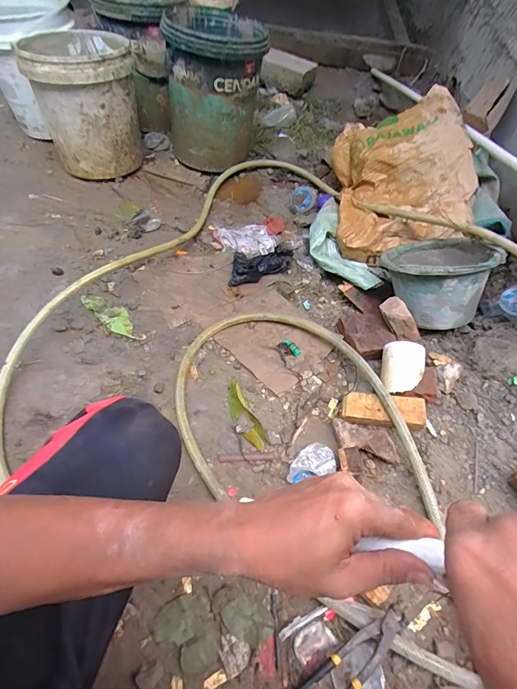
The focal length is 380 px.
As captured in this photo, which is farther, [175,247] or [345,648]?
[175,247]

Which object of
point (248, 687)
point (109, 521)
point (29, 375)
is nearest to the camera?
point (109, 521)

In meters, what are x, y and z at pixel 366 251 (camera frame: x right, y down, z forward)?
(0.301, -0.260, 1.056)

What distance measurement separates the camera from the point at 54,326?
2.852ft

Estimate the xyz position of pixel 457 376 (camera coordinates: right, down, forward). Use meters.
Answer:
(0.422, 0.068, 0.801)

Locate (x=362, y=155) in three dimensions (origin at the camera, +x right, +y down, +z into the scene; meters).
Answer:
(0.322, -0.584, 1.164)

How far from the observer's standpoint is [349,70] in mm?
1980

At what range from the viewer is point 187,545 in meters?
0.271

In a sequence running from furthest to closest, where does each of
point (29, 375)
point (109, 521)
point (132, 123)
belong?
1. point (132, 123)
2. point (29, 375)
3. point (109, 521)

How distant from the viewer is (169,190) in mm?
1257

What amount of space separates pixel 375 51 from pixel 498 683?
2520mm

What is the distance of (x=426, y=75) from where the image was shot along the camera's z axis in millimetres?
1939

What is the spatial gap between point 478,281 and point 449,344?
177mm

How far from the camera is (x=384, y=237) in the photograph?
1037mm

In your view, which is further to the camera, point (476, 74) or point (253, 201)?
point (476, 74)

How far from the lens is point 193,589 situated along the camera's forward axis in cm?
59.7

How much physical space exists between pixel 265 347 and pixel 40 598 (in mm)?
663

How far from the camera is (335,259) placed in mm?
1045

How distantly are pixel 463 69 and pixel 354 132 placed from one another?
77.8 centimetres

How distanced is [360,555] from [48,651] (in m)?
0.298

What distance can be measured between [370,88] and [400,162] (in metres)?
1.084

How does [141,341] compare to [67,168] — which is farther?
[67,168]

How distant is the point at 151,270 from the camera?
1011 mm
